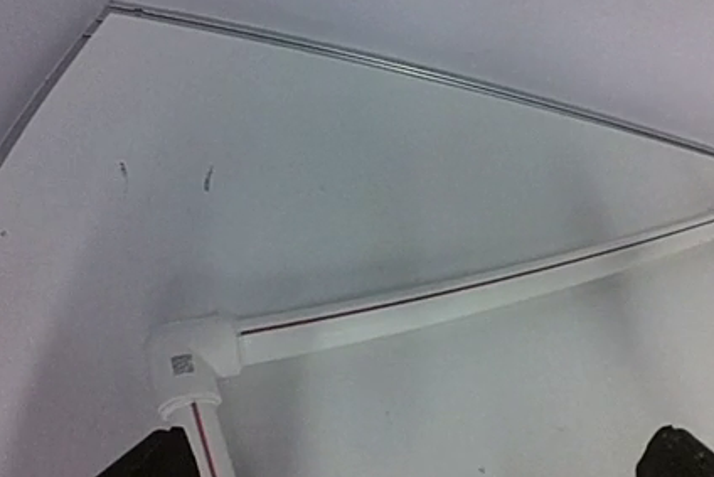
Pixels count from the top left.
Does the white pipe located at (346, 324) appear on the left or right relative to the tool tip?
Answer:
Left, that's it.
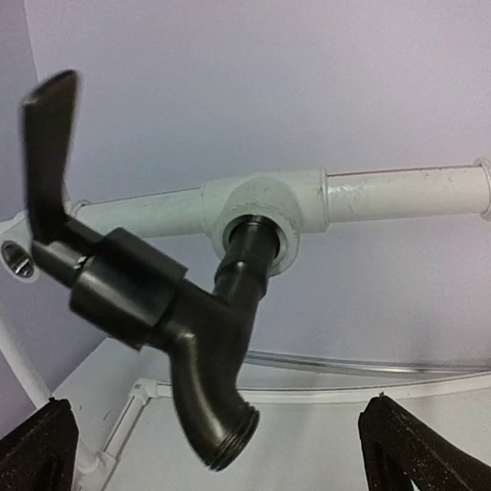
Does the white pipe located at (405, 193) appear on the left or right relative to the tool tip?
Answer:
Right, that's it.
